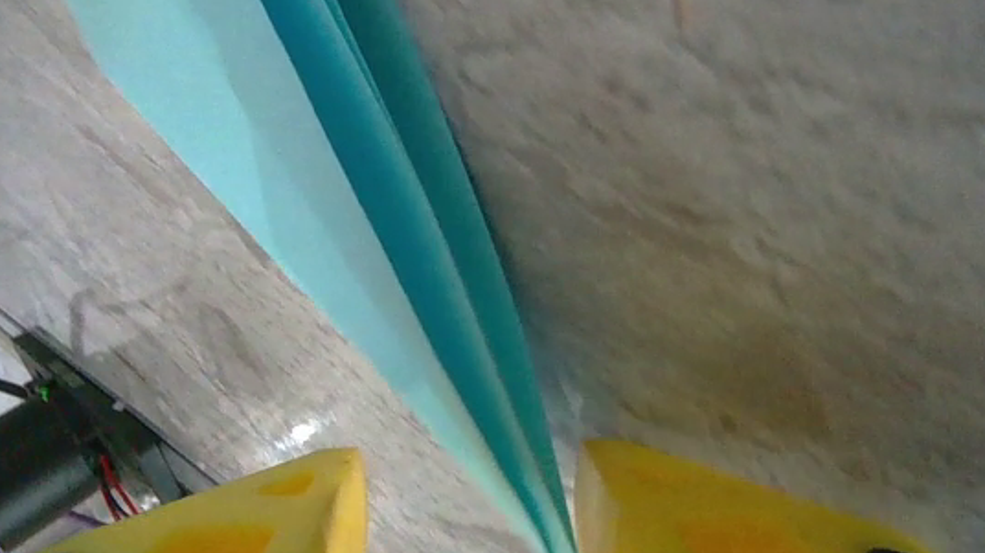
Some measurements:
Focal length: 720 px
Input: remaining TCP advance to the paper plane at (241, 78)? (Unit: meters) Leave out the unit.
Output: 0.038
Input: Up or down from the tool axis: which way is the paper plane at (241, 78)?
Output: up
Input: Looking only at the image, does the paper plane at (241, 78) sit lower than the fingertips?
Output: no
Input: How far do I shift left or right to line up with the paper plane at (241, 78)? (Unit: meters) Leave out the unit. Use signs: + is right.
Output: -0.035
